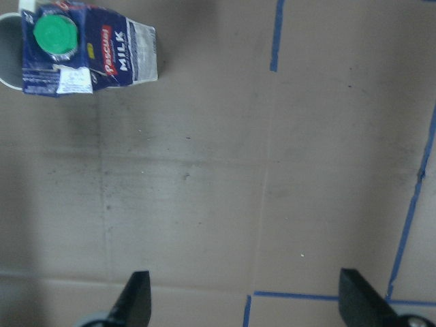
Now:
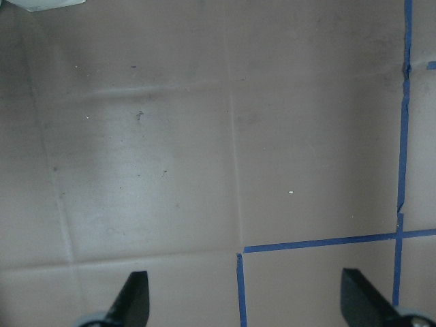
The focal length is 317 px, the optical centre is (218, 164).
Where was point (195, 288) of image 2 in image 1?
[208, 316]
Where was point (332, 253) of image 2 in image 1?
[328, 307]
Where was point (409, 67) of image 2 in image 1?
[423, 172]
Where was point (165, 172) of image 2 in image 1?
[199, 223]
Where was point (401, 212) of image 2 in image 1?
[392, 284]
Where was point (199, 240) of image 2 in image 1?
[218, 280]
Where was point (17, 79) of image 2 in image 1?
[88, 132]
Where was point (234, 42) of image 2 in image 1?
[277, 131]
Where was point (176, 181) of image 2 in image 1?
[208, 232]
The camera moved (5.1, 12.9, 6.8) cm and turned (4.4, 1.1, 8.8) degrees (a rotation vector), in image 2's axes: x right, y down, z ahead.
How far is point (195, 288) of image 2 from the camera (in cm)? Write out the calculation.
Same point in image 1: (208, 316)
Lens distortion: small
Without the rotation = (208, 316) rotated by (-4.4, -1.1, -8.8) degrees = (228, 347)
Shift in y = 347 - 288 = 59 px
Pixels from centre = 347 - 164 = 183 px
Depth = (focal length × move down - pixels from centre × move ahead) / shift = (317 × 12.9 - 183 × 6.8) / 59 = (4089.3 - 1244.4) / 59 = 2844.9 / 59 = 48.2 cm
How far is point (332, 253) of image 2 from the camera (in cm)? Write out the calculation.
Same point in image 1: (328, 307)
Lens distortion: small
Without the rotation = (328, 307) rotated by (-4.4, -1.1, -8.8) degrees = (348, 317)
Shift in y = 317 - 253 = 64 px
Pixels from centre = 317 - 164 = 153 px
Depth = (focal length × move down - pixels from centre × move ahead) / shift = (317 × 12.9 - 153 × 6.8) / 64 = (4089.3 - 1040.4) / 64 = 3048.9 / 64 = 47.6 cm
